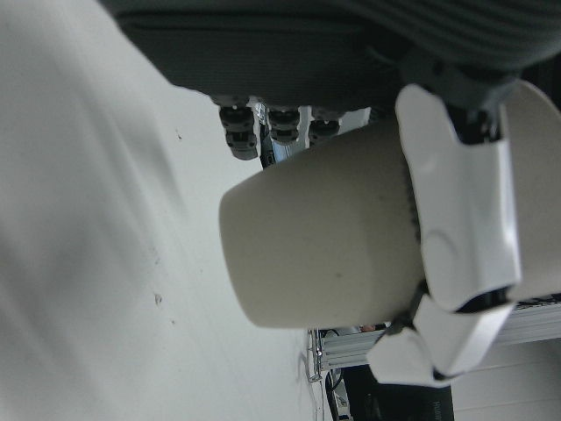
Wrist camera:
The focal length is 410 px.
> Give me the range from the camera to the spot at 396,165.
approx. 10.5 cm
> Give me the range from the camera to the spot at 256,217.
approx. 11.7 cm
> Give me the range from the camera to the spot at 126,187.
approx. 23.0 cm
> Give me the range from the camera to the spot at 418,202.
approx. 8.5 cm
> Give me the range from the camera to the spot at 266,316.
approx. 12.3 cm
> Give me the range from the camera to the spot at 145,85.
approx. 28.1 cm
